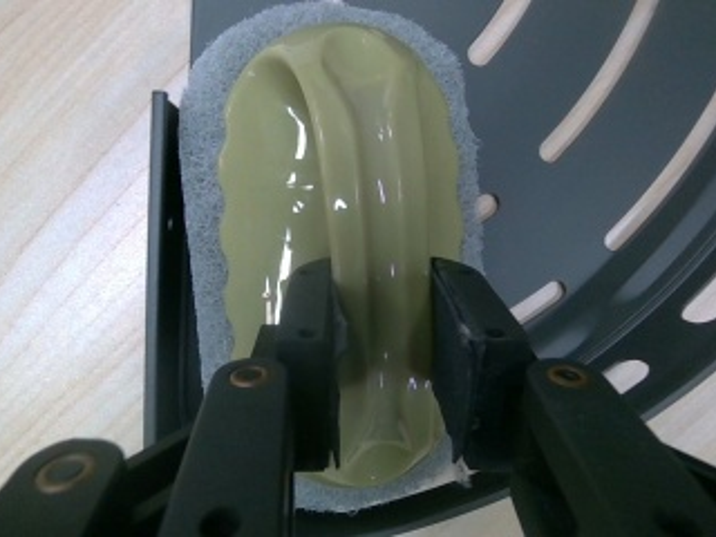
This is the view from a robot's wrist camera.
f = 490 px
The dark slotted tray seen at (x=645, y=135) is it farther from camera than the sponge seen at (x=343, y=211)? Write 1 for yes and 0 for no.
1
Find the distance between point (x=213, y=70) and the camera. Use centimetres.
11.0 cm
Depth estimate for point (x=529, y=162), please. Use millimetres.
169 mm
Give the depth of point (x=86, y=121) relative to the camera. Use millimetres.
146 mm
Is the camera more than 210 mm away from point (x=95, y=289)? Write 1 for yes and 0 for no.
0
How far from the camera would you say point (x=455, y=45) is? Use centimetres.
15.9 cm
